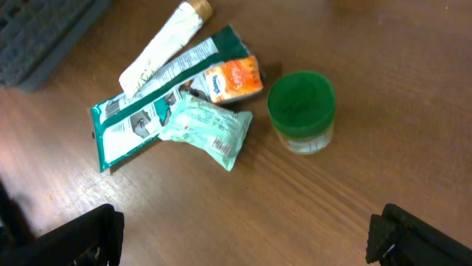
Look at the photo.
Estimate how far from the lens the ribbed green plastic lid is.
Answer:
around 24 centimetres
need width of the ribbed green plastic lid
Answer:
around 6 centimetres
Measure how far the ribbed green plastic lid located at [300, 100] and the green packet located at [130, 120] are from each other.
Answer:
around 29 centimetres
